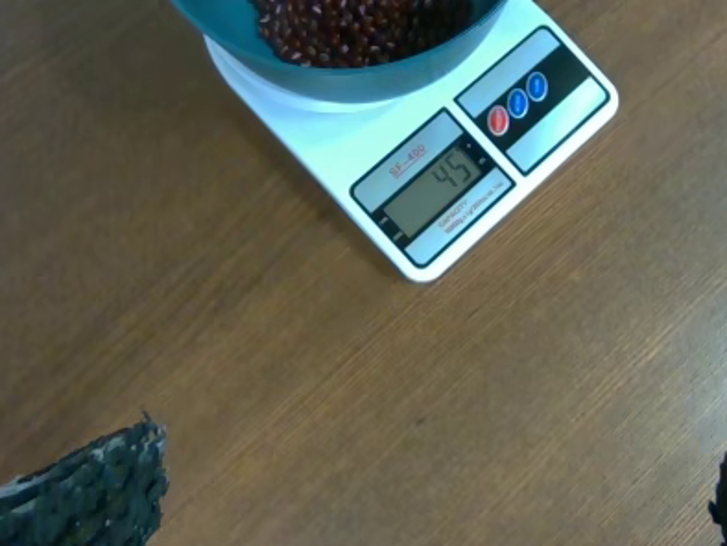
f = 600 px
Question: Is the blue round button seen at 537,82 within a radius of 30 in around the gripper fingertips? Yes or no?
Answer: Yes.

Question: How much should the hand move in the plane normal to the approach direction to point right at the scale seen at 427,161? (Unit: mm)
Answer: Left: 12 mm, down: 21 mm.

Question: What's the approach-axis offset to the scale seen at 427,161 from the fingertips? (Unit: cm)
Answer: 23.1 cm.

